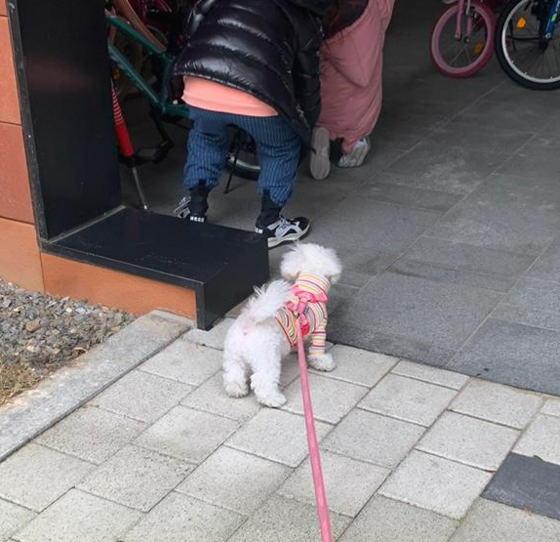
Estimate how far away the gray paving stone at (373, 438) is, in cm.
345.9
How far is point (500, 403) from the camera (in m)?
3.656
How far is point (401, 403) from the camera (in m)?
3.701
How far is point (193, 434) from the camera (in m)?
3.518
